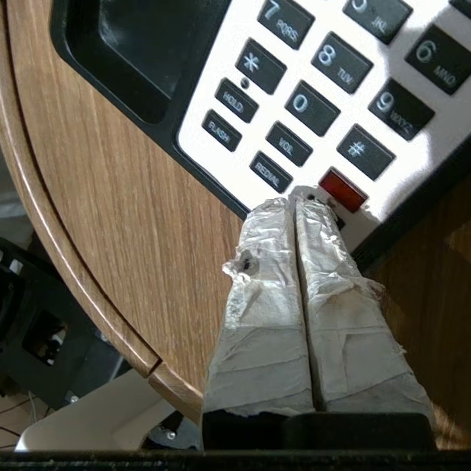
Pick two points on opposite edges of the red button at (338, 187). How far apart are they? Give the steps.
True span: about 1.4 cm
Edges: (325, 175), (359, 206)
Apparent span = sqrt((359 - 325)^2 + (206 - 175)^2) = 46 px
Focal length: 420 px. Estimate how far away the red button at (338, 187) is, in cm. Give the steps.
Distance = focal length * true span / apparent span = 420 * 1.4 / 46 = 12.8 cm
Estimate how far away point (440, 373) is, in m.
0.17
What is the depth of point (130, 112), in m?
0.16
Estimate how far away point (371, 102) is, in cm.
11.2
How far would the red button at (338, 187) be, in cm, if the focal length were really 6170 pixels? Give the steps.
Distance = focal length * true span / apparent span = 6170 * 1.4 / 46 = 187.8 cm
